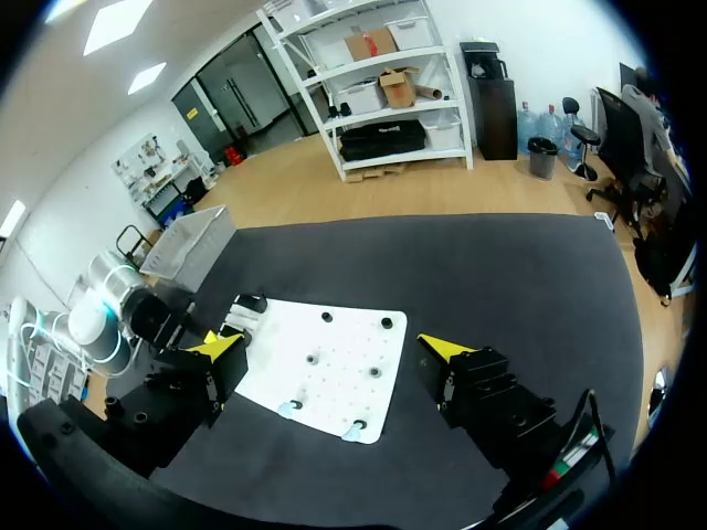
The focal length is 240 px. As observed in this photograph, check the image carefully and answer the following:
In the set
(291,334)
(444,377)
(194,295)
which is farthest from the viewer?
(194,295)

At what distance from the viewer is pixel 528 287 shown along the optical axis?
22.0 cm

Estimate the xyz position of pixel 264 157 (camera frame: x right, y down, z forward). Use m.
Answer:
(-1.282, -1.735, 3.633)

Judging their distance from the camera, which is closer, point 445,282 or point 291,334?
point 445,282

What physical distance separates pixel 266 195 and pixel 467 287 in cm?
250.9

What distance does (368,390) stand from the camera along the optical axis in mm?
223

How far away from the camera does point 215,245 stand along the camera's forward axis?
0.53 meters

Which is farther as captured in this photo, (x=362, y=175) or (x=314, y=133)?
(x=314, y=133)

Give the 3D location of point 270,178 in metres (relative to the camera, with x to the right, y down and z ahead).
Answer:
(-0.884, -1.022, 2.797)

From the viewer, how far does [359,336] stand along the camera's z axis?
0.27m

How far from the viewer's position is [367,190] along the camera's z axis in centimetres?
183.0

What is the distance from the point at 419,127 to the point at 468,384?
199.1 cm

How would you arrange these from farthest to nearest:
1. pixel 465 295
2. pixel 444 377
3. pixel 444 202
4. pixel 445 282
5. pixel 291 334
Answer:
pixel 444 202, pixel 291 334, pixel 445 282, pixel 465 295, pixel 444 377

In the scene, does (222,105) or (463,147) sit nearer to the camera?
(463,147)

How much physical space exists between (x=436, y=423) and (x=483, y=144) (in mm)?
2094

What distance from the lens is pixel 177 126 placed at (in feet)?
10.74

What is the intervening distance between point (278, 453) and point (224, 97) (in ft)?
15.23

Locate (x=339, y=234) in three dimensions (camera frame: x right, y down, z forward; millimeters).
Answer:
(1, -41, 417)

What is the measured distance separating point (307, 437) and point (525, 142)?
2324 mm

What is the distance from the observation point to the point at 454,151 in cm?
153.2

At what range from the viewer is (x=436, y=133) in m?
1.50

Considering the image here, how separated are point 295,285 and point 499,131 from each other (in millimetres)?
1965

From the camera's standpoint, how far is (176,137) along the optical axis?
3.28 m
